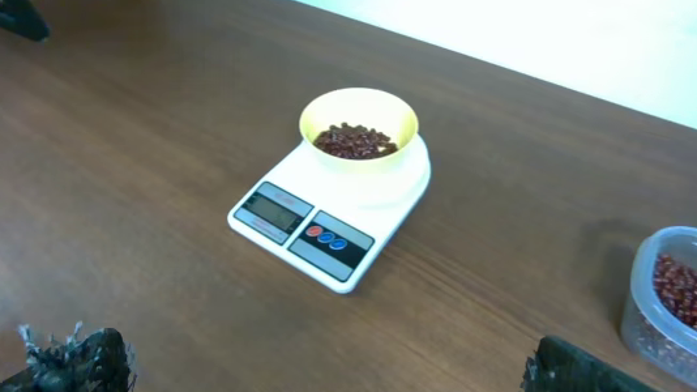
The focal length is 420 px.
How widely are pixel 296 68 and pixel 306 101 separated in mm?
91

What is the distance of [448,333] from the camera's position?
1.231 feet

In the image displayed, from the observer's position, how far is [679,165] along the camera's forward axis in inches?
21.07

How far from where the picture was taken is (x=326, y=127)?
0.48m

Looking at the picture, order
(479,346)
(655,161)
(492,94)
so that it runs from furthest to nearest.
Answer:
(492,94), (655,161), (479,346)

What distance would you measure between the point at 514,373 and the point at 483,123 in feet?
1.11

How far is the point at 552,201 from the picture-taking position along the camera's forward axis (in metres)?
0.49

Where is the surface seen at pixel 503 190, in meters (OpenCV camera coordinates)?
(0.179, -0.007, 0.497)

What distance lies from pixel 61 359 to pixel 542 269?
42.9cm

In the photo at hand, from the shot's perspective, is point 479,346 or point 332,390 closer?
point 332,390

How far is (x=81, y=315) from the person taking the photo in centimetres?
37.4

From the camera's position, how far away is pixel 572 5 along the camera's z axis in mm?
578

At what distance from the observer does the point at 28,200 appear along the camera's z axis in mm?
466

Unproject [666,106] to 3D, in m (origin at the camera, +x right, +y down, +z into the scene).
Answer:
(0.432, -0.121, 0.588)

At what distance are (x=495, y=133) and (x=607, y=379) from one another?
53.0 cm

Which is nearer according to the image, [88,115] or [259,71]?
[88,115]

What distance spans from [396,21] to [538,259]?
0.49 m

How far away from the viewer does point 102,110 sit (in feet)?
1.90

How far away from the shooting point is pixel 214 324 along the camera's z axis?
37.3 centimetres

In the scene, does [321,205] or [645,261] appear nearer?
[645,261]

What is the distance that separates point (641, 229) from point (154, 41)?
759mm

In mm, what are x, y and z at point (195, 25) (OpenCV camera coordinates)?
(-278, -309, 758)

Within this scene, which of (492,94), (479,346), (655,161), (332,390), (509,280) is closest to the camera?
(332,390)
